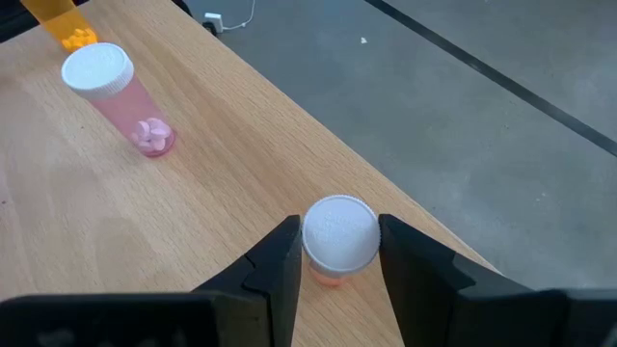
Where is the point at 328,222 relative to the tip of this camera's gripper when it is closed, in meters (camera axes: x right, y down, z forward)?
(-0.006, -0.003, -0.008)

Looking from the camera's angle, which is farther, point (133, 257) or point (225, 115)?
point (225, 115)

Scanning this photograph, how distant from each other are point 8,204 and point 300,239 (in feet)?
0.577

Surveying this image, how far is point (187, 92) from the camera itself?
0.658 ft

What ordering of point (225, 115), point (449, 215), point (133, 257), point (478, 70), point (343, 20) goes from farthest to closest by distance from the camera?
point (343, 20)
point (478, 70)
point (449, 215)
point (225, 115)
point (133, 257)

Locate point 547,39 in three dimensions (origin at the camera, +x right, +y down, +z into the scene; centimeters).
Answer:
(121.6, -70.3, 161.7)

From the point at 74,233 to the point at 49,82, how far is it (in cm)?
11.1

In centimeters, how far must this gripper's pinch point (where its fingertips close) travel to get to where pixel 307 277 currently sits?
5.8

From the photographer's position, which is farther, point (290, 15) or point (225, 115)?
point (290, 15)

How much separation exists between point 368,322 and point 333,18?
1751mm

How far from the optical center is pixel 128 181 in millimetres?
174

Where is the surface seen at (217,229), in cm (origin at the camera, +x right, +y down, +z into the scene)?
(-5.1, 3.0, 16.3)

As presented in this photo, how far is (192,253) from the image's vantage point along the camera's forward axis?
158mm

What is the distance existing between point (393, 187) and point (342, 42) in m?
1.557

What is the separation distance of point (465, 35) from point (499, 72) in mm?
280

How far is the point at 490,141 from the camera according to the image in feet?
4.404

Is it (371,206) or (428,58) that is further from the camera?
(428,58)

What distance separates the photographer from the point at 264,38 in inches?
62.56

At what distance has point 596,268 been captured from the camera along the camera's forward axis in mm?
1128

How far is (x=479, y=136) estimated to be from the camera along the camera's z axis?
1.353m

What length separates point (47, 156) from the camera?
0.179 metres

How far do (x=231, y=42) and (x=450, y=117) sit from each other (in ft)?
3.673

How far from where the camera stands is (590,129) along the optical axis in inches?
54.35

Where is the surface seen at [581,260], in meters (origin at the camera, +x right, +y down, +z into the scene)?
(0.985, 0.323, 1.139)

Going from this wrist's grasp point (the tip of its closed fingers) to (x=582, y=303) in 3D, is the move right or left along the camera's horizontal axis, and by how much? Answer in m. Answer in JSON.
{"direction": "right", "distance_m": 0.020}

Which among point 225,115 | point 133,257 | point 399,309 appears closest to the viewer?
point 399,309

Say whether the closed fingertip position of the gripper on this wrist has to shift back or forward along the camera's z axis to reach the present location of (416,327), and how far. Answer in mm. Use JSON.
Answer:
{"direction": "back", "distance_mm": 34}
